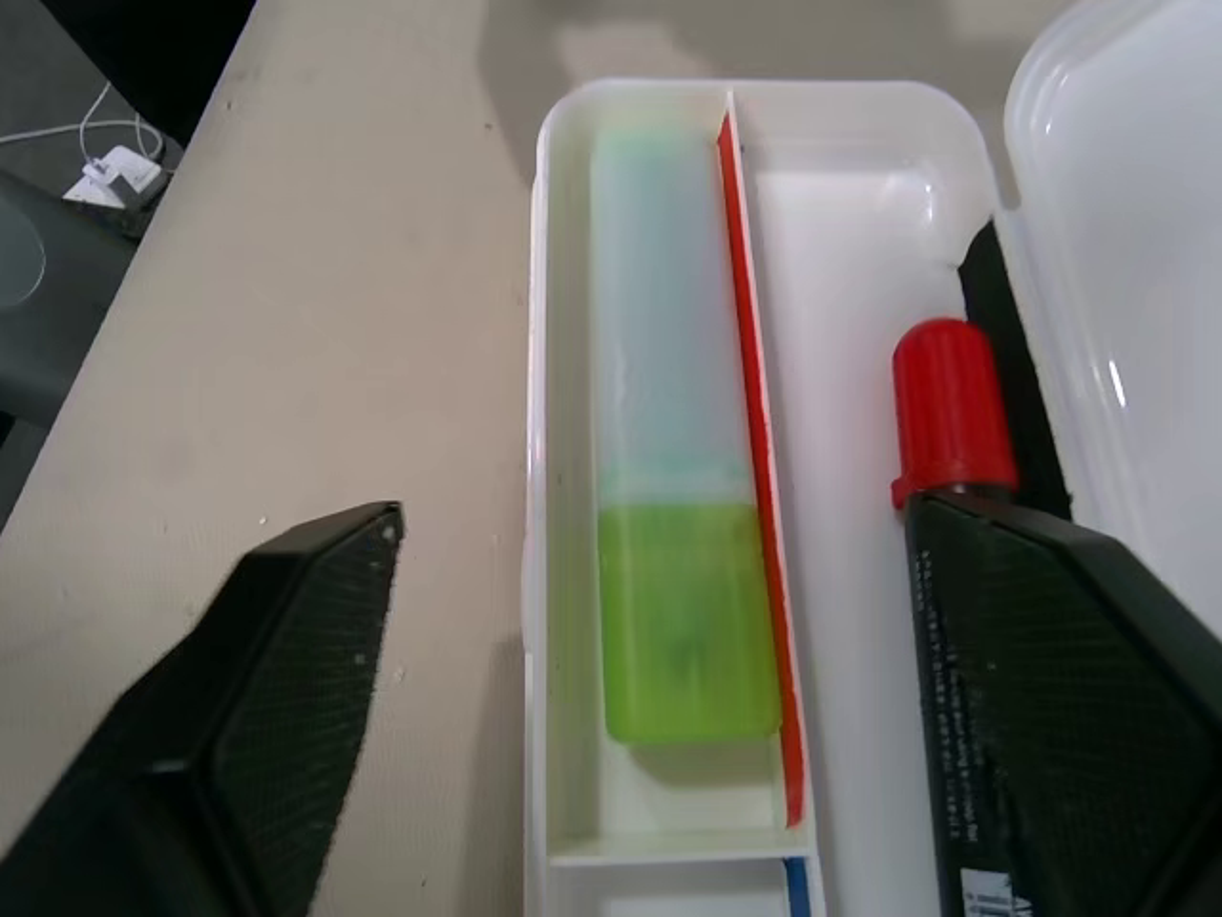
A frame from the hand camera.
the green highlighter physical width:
26mm
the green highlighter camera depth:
116mm
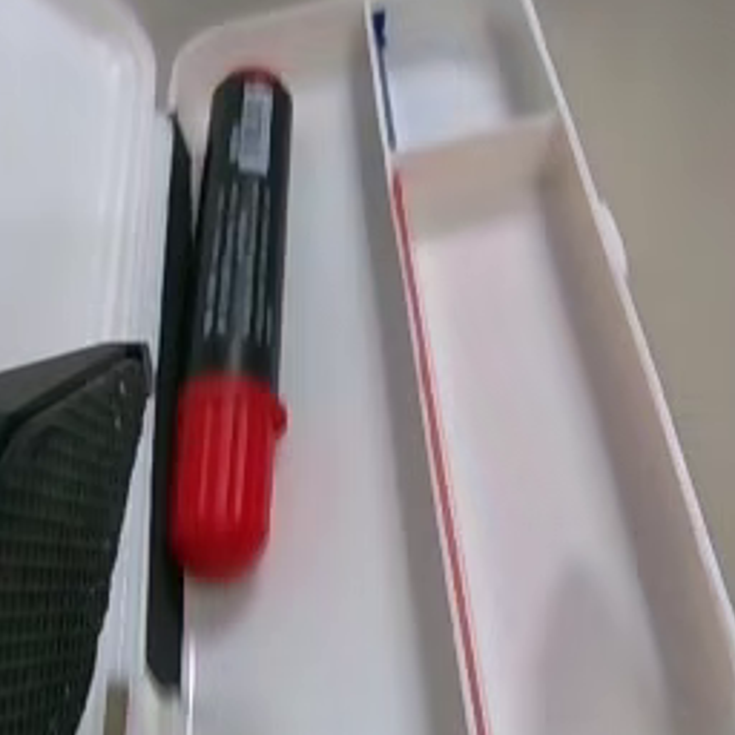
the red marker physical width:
16mm
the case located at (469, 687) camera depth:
162mm
